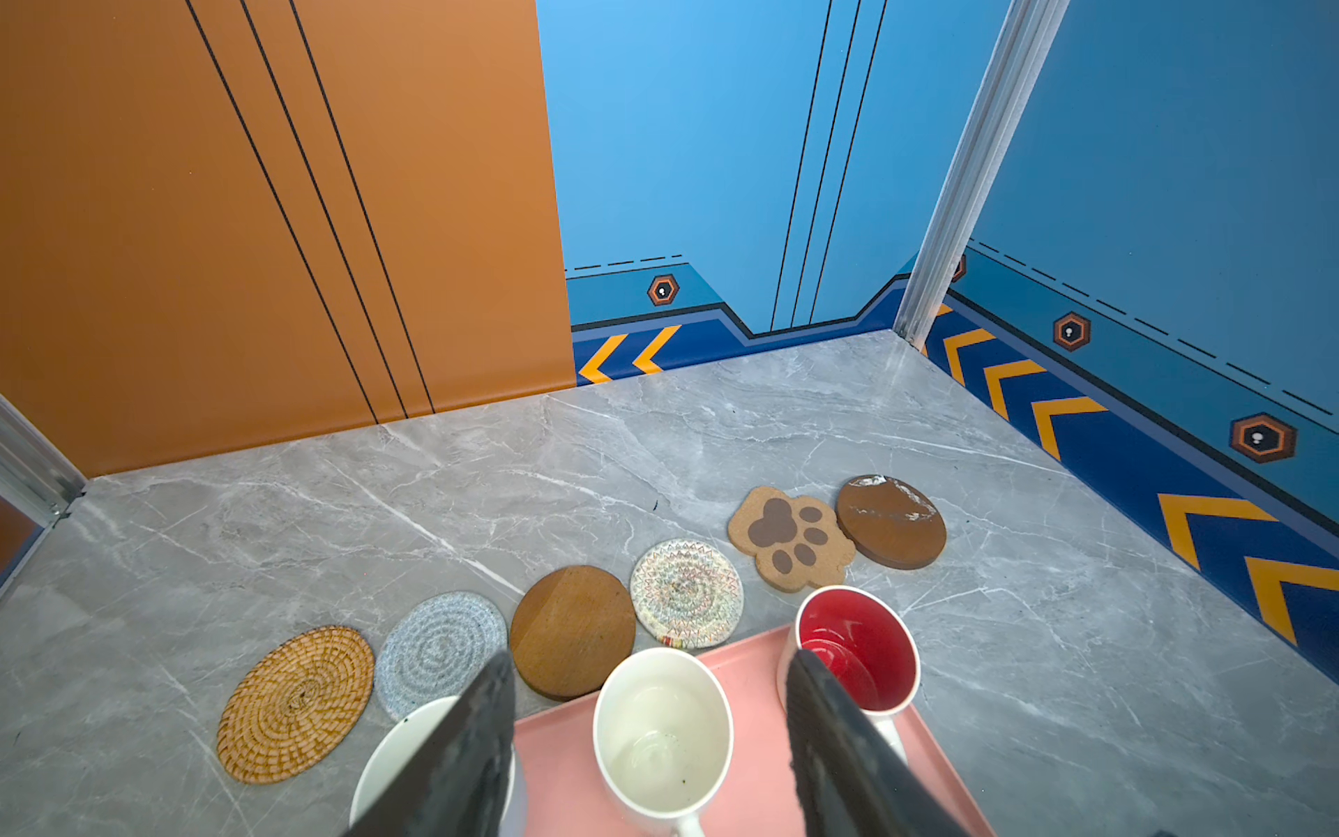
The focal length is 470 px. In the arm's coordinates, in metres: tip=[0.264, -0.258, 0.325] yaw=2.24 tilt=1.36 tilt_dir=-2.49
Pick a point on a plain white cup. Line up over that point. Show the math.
Plain white cup: pixel (663, 731)
Where the gripper would land: below the picture
Error right in the picture ~ 0.026 m
Error up in the picture ~ 0.089 m
Picture right, in the arm's axes = (cos(yaw), sin(yaw)) = (cos(2.24), sin(2.24)) = (-0.620, 0.784)
Picture up, in the arm's axes = (-sin(yaw), cos(yaw)) = (-0.784, -0.620)
Move = error right * picture right + error up * picture up = 0.026 * (-0.620, 0.784) + 0.089 * (-0.784, -0.620) = (-0.086, -0.035) m
Target = tip + move = (0.264, -0.258) + (-0.086, -0.035) = (0.178, -0.293) m
Distance to move = sqrt((-0.086)**2 + (-0.035)**2) = 0.093 m
Lined up before moving (within 0.02 m)? 0.093 >= 0.02, so no
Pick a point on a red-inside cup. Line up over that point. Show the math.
Red-inside cup: pixel (858, 649)
Where the gripper would land: below the picture
Error right in the picture ~ 0.185 m
Error up in the picture ~ 0.139 m
Picture right, in the arm's axes = (cos(yaw), sin(yaw)) = (cos(2.24), sin(2.24)) = (-0.620, 0.784)
Picture up, in the arm's axes = (-sin(yaw), cos(yaw)) = (-0.784, -0.620)
Move = error right * picture right + error up * picture up = 0.185 * (-0.620, 0.784) + 0.139 * (-0.784, -0.620) = (-0.224, 0.059) m
Target = tip + move = (0.264, -0.258) + (-0.224, 0.059) = (0.040, -0.199) m
Distance to move = sqrt((-0.224)**2 + 0.059**2) = 0.232 m
Lined up before moving (within 0.02 m)? 0.232 >= 0.02, so no
